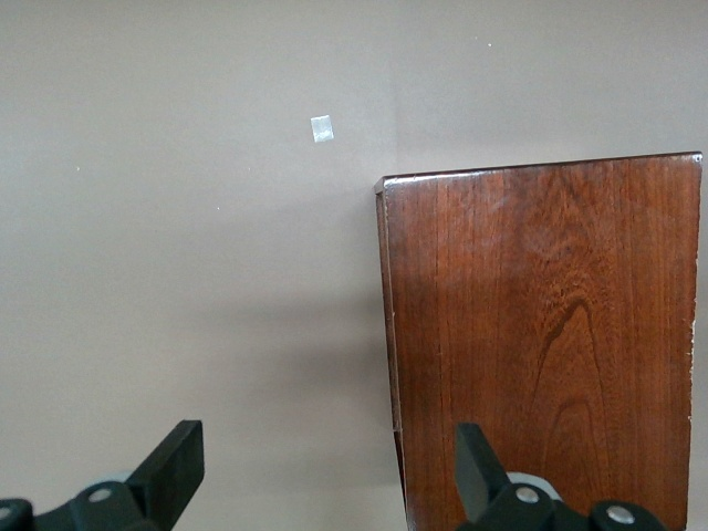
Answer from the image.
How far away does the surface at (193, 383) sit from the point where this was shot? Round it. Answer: Depth: 59 cm.
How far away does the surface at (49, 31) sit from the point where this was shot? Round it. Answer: Depth: 52 cm.
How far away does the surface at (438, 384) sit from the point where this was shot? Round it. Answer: Depth: 37 cm.
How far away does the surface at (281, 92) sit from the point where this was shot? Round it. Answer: Depth: 53 cm.
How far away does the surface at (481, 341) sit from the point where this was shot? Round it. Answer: Depth: 36 cm.
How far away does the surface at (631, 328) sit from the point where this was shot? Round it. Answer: Depth: 36 cm.
